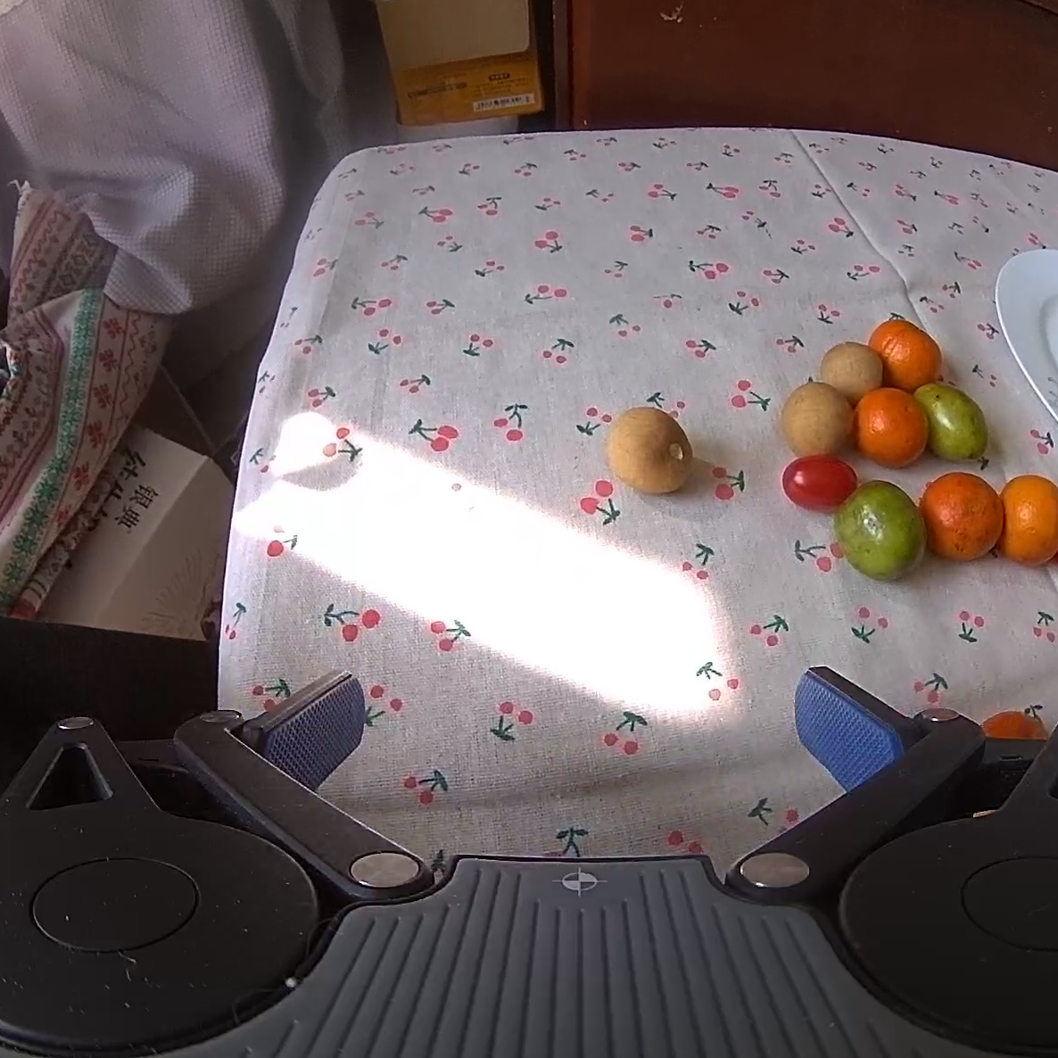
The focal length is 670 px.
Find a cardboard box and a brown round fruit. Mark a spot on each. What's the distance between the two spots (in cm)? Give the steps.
Cardboard box: pixel (454, 9), depth: about 41.0 cm
Brown round fruit: pixel (648, 448), depth: about 20.9 cm
Gap across the image: about 40.1 cm
Depth gap = 41.0 - 20.9 = 20.1 cm
Distance = sqrt(gap across the image^2 + depth gap^2) = sqrt(40.1^2 + 20.1^2) = 44.9 cm
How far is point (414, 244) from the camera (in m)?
0.302
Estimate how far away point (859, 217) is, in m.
0.320
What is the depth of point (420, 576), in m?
0.209
